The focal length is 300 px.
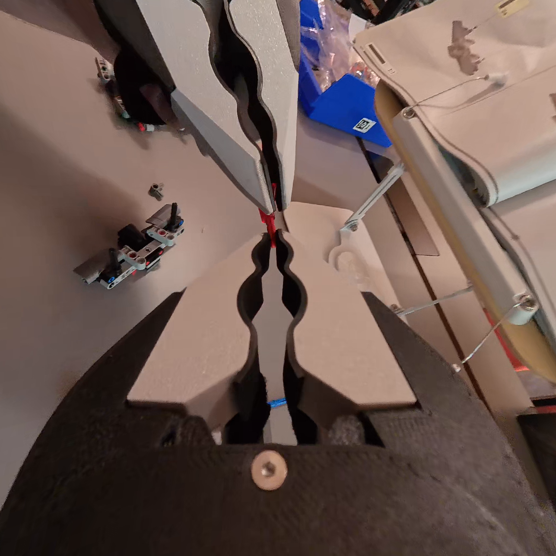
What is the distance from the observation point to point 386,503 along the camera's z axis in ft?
0.157

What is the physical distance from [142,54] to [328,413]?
14.3cm

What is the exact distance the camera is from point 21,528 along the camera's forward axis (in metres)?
0.047

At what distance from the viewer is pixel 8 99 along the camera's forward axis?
0.251 meters

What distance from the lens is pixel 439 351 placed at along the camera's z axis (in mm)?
465

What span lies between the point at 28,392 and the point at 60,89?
28.0 centimetres

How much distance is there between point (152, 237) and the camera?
259mm

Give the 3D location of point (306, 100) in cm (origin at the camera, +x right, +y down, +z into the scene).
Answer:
(5.2, -32.7, 53.6)

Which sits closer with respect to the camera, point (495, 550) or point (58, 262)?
point (495, 550)

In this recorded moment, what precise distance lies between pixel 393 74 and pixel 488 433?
0.344 metres

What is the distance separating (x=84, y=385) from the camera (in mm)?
67

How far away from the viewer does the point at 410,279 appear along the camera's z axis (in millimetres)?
505

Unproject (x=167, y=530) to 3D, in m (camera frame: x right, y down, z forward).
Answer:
(-0.016, 0.036, 0.045)

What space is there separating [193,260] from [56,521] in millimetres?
255

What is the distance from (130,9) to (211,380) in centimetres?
14.3

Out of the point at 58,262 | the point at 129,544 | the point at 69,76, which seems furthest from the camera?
the point at 69,76

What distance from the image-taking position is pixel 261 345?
0.294 m

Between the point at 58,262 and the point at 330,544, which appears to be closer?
the point at 330,544

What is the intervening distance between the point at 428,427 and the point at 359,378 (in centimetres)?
1.6

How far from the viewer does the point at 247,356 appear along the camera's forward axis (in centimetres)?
7.4

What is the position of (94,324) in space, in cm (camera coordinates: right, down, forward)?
(-13.6, 3.4, 22.1)

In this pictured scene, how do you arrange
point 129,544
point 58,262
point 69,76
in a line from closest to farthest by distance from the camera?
point 129,544
point 58,262
point 69,76
